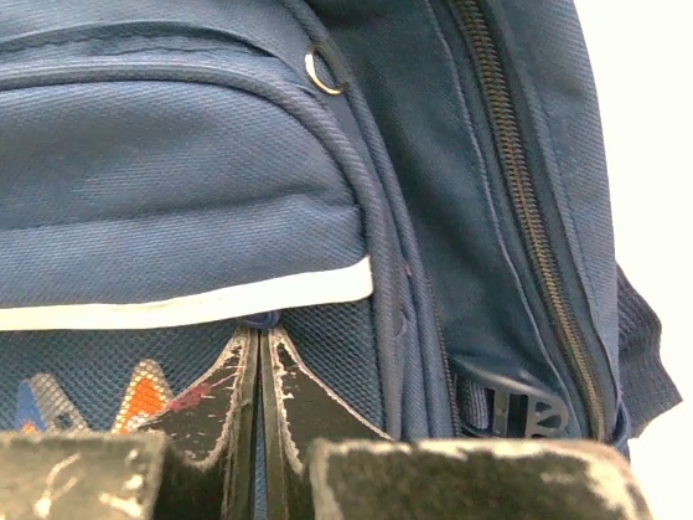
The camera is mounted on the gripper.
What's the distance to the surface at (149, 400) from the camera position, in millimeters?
130
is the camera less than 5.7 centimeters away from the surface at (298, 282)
no
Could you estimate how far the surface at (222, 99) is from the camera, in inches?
4.1
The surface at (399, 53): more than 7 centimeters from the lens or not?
yes
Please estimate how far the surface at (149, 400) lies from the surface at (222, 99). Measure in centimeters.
7.6
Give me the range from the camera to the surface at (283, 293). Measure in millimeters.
118
